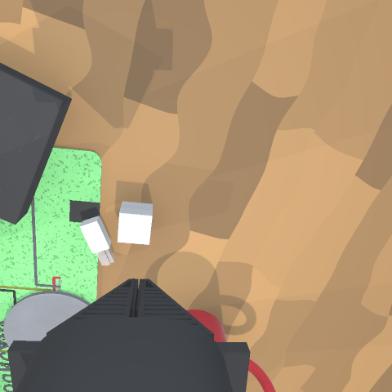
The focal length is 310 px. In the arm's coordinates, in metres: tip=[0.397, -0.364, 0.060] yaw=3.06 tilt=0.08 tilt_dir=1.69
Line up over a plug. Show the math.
Plug: pixel (98, 239)
Where the gripper would land: (144, 225)
Offset right in the image ≈ -0.040 m
Offset up in the image ≈ -0.019 m
Image right, in the arm's axes = (cos(yaw), sin(yaw)) = (cos(3.06), sin(3.06)) = (-0.997, 0.082)
Image up, in the arm's axes = (-sin(yaw), cos(yaw)) = (-0.082, -0.997)
Move = offset right × image right + offset up × image up = -0.040 × (-0.997, 0.082) + (-0.019) × (-0.082, -0.997) = (0.041, 0.016) m
New position = tip + move = (0.397, -0.364) + (0.041, 0.016) = (0.438, -0.348) m
Length of the move = √(0.041² + 0.016²) = 0.044 m
Lined up before the move (within 0.02 m)? 0.044 ≥ 0.02, so no
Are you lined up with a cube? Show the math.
Cube: pixel (135, 223)
Where the gripper would land: (144, 225)
Offset right in the image ≈ -0.007 m
Offset up in the image ≈ 0.001 m
Image right, in the arm's axes = (cos(yaw), sin(yaw)) = (cos(3.06), sin(3.06)) = (-0.997, 0.082)
Image up, in the arm's axes = (-sin(yaw), cos(yaw)) = (-0.082, -0.997)
Move = offset right × image right + offset up × image up = -0.007 × (-0.997, 0.082) + 0.001 × (-0.082, -0.997) = (0.007, -0.002) m
New position = tip + move = (0.397, -0.364) + (0.007, -0.002) = (0.404, -0.366) m
Length of the move = √(0.007² + (-0.002)²) = 0.007 m
Lined up (within 0.02 m)? 0.007 < 0.02, so yes
